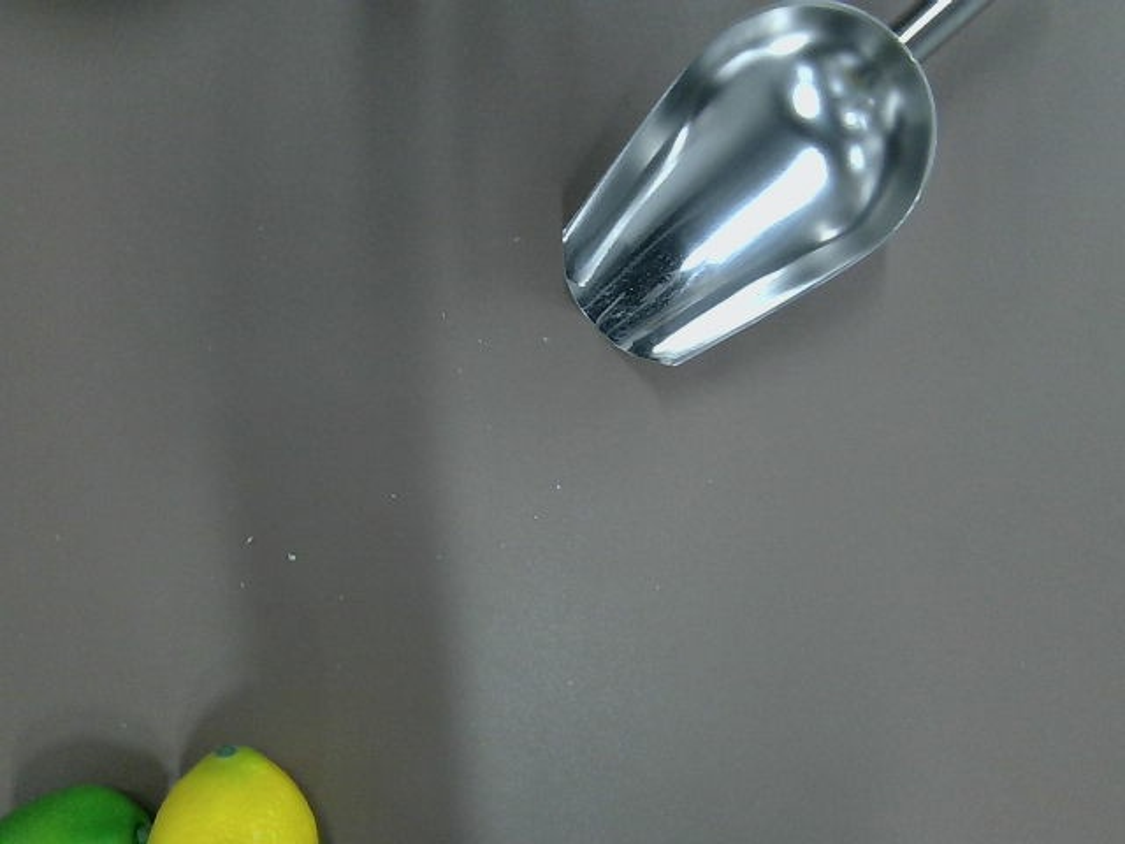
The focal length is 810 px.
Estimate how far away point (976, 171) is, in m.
0.333
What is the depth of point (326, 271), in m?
0.337
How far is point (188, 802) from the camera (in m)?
0.311
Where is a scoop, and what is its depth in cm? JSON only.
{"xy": [783, 157], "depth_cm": 31.1}
